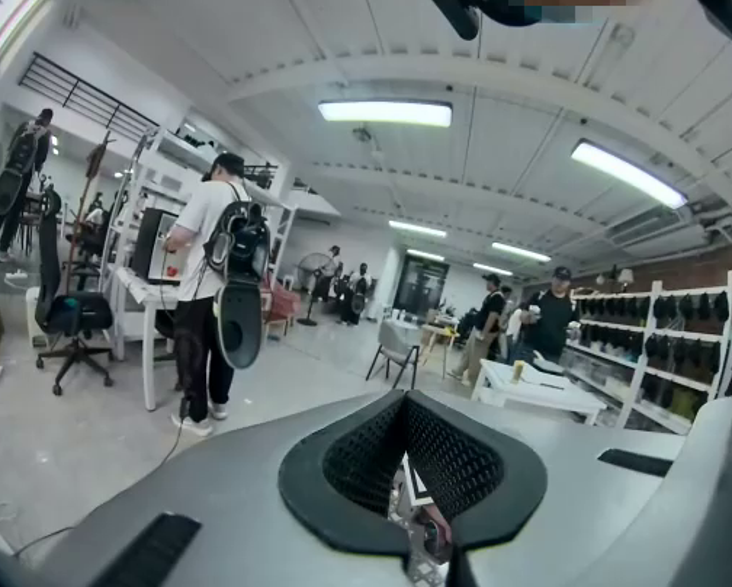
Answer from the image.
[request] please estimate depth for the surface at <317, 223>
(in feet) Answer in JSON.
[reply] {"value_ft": 17.5}
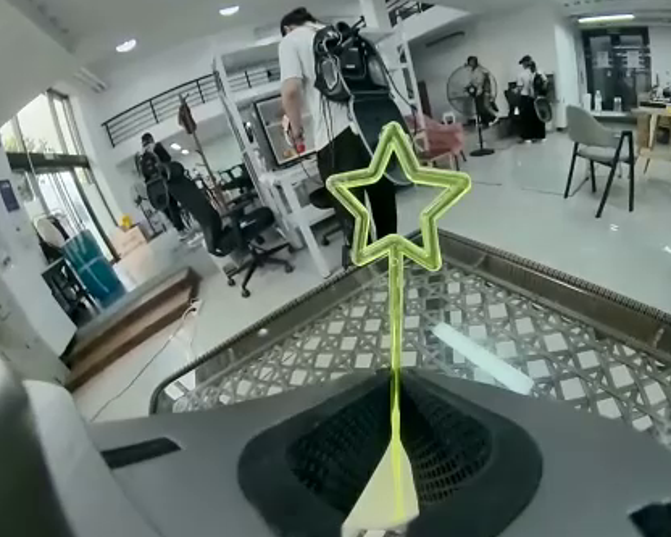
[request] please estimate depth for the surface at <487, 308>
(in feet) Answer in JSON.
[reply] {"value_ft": 0.9}
